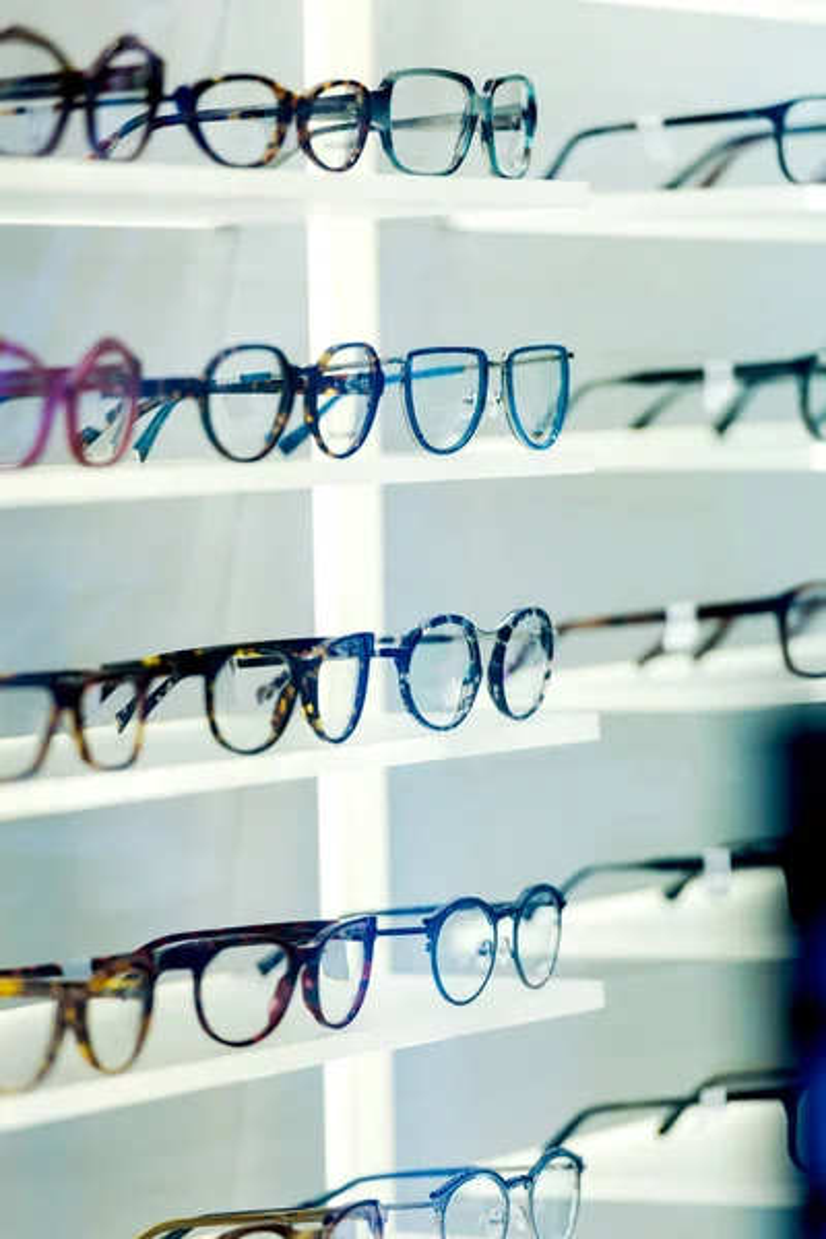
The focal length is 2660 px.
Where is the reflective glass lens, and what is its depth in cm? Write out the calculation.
Position in the image: (104, 403)
Endpoints: (96, 463), (112, 343)
Span in pixels = sqrt((112 - 96)**2 + (463 - 343)**2) = 121 px
Physical span ~ 5.2 cm
Distance = focal length * physical span / span in pixels = 2660 * 5.2 / 121 = 114.3 cm
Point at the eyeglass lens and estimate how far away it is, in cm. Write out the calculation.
Position in the image: (428, 122)
Endpoints: (426, 174), (430, 75)
Span in pixels = sqrt((430 - 426)**2 + (174 - 75)**2) = 99 px
Physical span ~ 4.7 cm
Distance = focal length * physical span / span in pixels = 2660 * 4.7 / 99 = 126.3 cm
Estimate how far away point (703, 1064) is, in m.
1.56
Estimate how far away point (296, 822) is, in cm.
142.6
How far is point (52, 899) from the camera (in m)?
1.36
